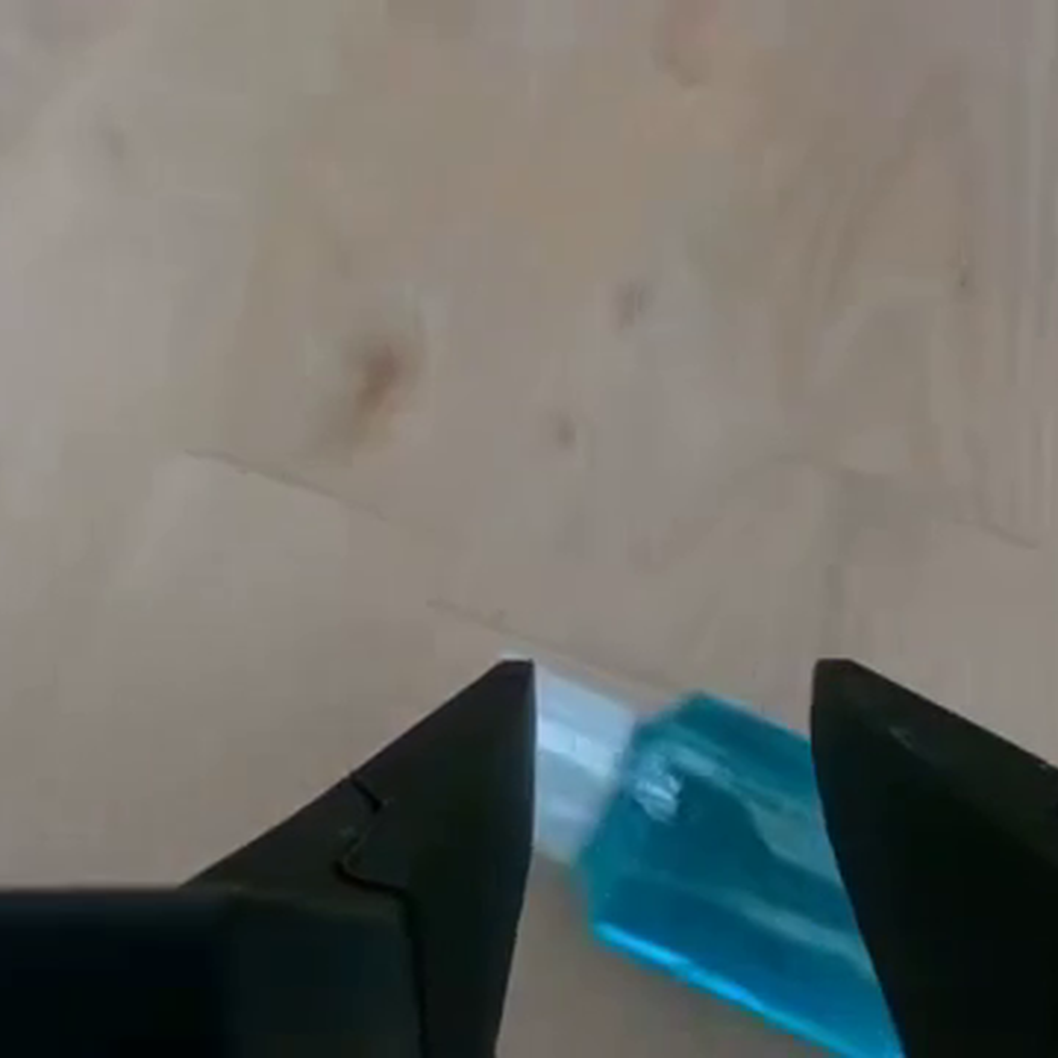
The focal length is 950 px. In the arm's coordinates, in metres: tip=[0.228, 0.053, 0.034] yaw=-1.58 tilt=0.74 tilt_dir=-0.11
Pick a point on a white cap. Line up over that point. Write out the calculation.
White cap: pixel (586, 721)
Spot straight below the gripper: (639, 733)
Error right in the picture ≈ -0.007 m
Error up in the picture ≈ 0.003 m
Picture right, in the arm's axes = (cos(yaw), sin(yaw)) = (cos(-1.58), sin(-1.58)) = (-0.009, -1.000)
Picture up, in the arm's axes = (-sin(yaw), cos(yaw)) = (1.000, -0.009)
Move = error right × picture right + error up × picture up = -0.007 × (-0.009, -1.000) + 0.003 × (1.000, -0.009) = (0.003, 0.007) m
Goal = tip + move = (0.228, 0.053) + (0.003, 0.007) = (0.231, 0.060) m
Distance to move = √(0.003² + 0.007²) = 0.008 m
Already lined up (within 0.02 m)? 0.008 < 0.02, so yes
